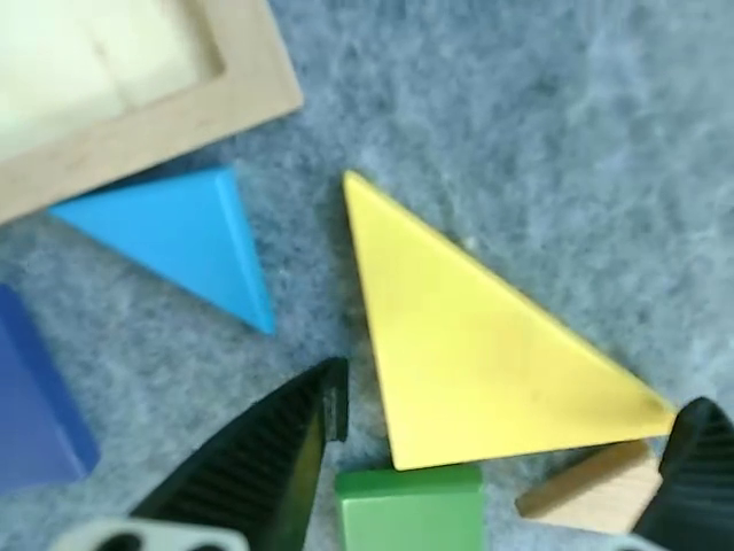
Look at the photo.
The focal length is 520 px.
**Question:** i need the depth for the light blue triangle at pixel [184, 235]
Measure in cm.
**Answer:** Approximately 9.5 centimeters

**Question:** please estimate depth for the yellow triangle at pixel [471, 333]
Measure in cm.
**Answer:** Approximately 10.4 centimeters

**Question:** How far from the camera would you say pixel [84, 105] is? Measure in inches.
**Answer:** Approximately 3.7 inches

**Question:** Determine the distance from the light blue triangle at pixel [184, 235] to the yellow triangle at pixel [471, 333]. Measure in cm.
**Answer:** Approximately 5.8 centimeters

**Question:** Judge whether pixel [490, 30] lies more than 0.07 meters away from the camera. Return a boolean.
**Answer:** True

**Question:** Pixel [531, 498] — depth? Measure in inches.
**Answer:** Approximately 5.2 inches

